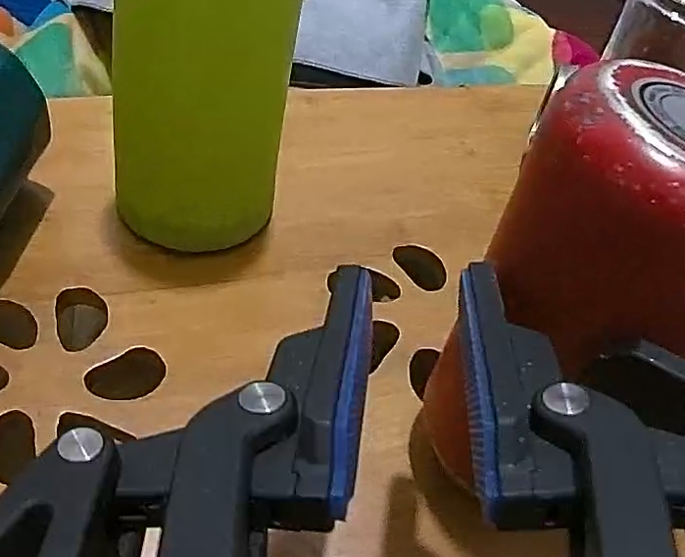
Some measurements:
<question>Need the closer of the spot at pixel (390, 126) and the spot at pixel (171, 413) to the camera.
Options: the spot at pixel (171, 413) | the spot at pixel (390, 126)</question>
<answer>the spot at pixel (171, 413)</answer>
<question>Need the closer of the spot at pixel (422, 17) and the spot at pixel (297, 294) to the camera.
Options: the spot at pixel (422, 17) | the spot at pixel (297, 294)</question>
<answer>the spot at pixel (297, 294)</answer>
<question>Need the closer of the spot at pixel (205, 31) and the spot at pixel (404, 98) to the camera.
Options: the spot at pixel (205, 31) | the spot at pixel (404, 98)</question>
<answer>the spot at pixel (205, 31)</answer>
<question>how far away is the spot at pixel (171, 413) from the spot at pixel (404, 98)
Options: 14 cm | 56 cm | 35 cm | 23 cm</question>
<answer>23 cm</answer>
